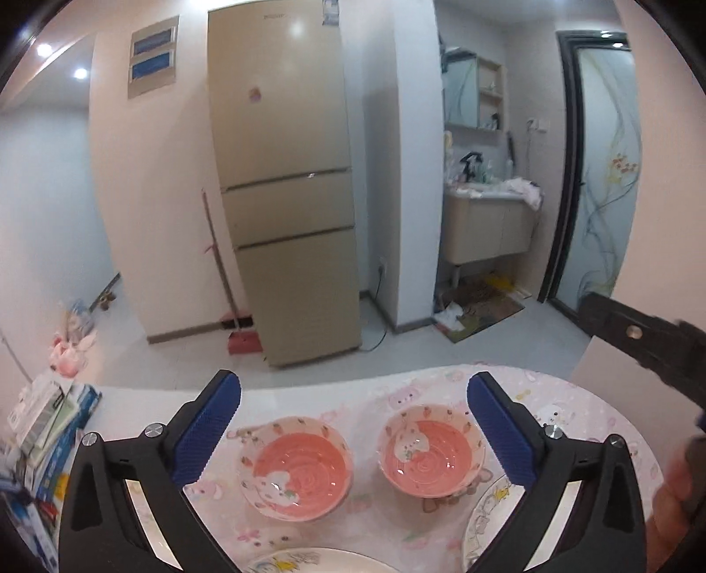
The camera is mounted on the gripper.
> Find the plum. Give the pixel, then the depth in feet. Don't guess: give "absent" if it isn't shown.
absent
> is there a pink cartoon tablecloth here
Yes
> Point to a washbasin cabinet, then give the depth in feet. Don't guess: give "absent" if it isn't shown.
x=490, y=225, 4.6 feet
> Could you work out the distance between point x=385, y=235 and point x=517, y=287 in feet? Leave out the unit.
4.4
> For this image, determine the depth of the beige fridge. (in feet) Leave out the unit. Don't guess: give "absent" if it isn't shown.
3.1
> Compute the depth of point x=406, y=310 in camera coordinates. (in feet) Leave out the unit.
5.1
